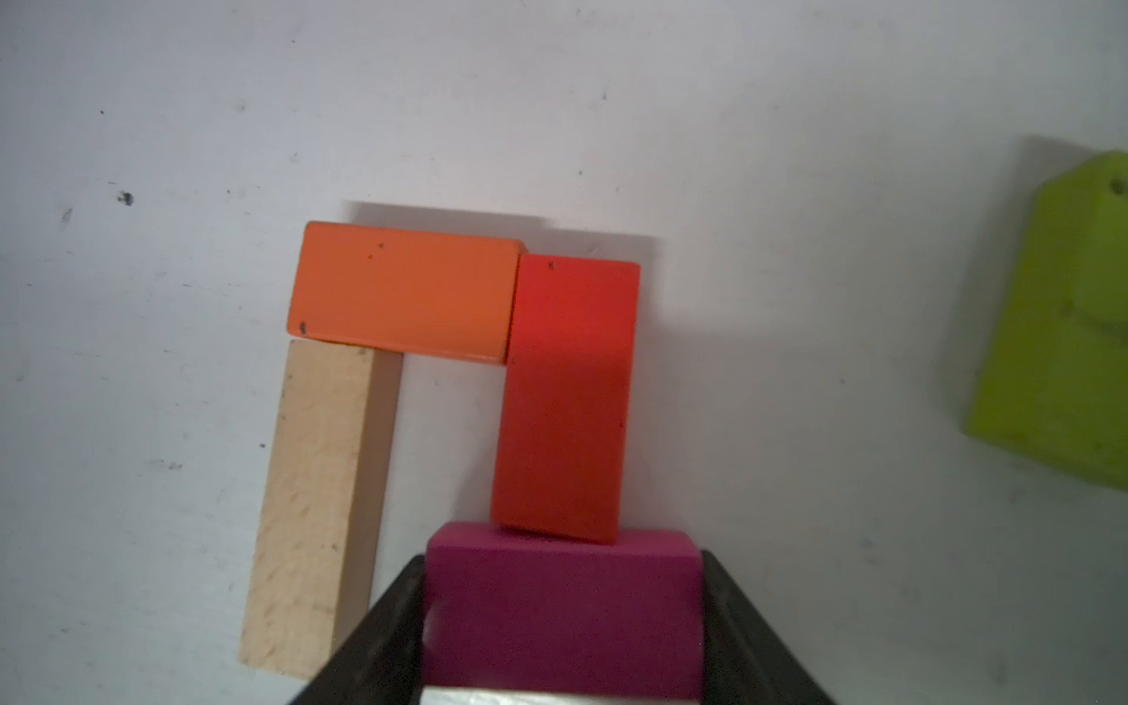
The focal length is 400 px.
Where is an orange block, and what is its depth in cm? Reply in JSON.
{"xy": [403, 292], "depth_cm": 10.0}
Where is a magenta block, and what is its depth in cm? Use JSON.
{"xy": [562, 609], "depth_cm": 8.1}
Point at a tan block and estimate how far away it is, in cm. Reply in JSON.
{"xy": [318, 500], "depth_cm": 9.9}
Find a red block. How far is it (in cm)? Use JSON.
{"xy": [565, 398], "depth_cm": 9.2}
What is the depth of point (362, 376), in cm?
10.0
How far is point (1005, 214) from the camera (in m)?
0.097
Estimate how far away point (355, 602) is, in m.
0.103
